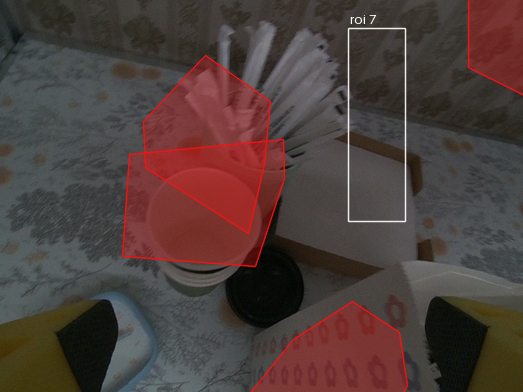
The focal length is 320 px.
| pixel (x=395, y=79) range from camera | 59 centimeters. |
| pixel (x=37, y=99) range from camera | 44 centimeters. |
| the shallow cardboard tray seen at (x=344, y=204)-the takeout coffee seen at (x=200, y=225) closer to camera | The takeout coffee. |
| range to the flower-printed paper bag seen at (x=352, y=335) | 17 centimeters. |
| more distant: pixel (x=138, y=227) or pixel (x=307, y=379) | Pixel (x=138, y=227). |
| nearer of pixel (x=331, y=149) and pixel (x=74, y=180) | Pixel (x=74, y=180). |
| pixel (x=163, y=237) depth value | 28 centimeters. |
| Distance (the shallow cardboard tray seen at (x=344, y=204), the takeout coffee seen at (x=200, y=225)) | 20 centimeters. |
